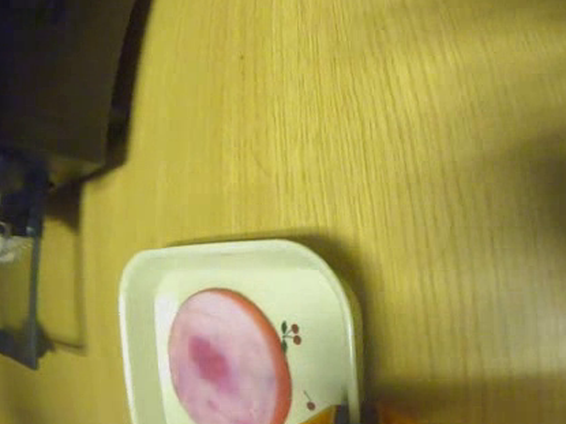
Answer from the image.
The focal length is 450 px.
Question: What's the front-to-back distance from the food slice at (228, 367) to the plate at (149, 379), relative to the camera?
A) 3.3 cm B) 7.3 cm
Answer: A

Question: What's the front-to-back distance from the point at (162, 169) to the point at (2, 412), relative to the camera?
A) 31.5 cm B) 56.7 cm
Answer: A

Question: What's the front-to-back distance from the point at (246, 390) to the point at (12, 156), relative to the camera?
A) 8.8 cm B) 2.1 cm C) 4.3 cm D) 1.0 cm
Answer: C

Question: What's the front-to-back distance from the point at (192, 175) to the point at (7, 385), relative to the camera?
A) 14.2 cm B) 27.2 cm
Answer: B

Question: How far does the point at (313, 192) lie from the point of view of this shot?
A) 36.9 cm B) 17.7 cm
Answer: B

Question: How far is the point at (246, 390) from the food slice at (228, 367)?
Answer: 1.4 cm

Question: In three-dimensional space, how far apart are the point at (12, 156) and the point at (2, 412)?
A) 62.7 cm B) 31.7 cm
Answer: A

